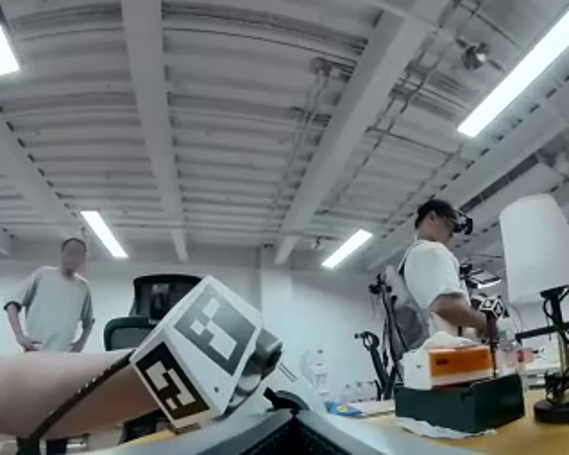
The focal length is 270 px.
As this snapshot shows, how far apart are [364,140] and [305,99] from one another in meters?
0.767

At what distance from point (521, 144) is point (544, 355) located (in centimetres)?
243.0

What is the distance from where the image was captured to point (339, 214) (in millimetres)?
3864

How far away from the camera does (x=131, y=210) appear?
3.564 meters

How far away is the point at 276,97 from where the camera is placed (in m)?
2.305

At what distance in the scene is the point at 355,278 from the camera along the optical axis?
467.8 cm

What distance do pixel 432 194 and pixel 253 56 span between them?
111.24 inches

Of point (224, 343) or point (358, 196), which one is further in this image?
point (358, 196)

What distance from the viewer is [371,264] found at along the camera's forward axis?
4.625 metres

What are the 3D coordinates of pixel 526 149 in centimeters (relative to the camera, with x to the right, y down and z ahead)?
(246.5, -92.4, 224.0)

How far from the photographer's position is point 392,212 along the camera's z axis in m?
3.864

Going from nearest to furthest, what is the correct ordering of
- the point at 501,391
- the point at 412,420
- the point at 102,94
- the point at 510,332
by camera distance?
1. the point at 501,391
2. the point at 412,420
3. the point at 510,332
4. the point at 102,94

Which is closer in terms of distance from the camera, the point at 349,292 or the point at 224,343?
the point at 224,343

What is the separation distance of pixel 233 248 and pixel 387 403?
409.1 cm

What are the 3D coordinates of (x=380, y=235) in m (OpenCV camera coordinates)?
(1.587, 0.104, 4.365)

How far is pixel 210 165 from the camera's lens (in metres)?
2.990

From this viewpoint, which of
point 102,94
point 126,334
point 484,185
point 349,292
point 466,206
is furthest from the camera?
point 349,292

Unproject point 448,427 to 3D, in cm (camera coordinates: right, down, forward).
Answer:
(27.9, 32.5, 33.0)

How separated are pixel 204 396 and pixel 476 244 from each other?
4.988 meters

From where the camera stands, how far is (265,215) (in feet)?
12.862

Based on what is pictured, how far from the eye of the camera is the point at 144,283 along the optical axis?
3.180 feet

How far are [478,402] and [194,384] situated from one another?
0.437 metres

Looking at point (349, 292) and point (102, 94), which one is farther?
point (349, 292)
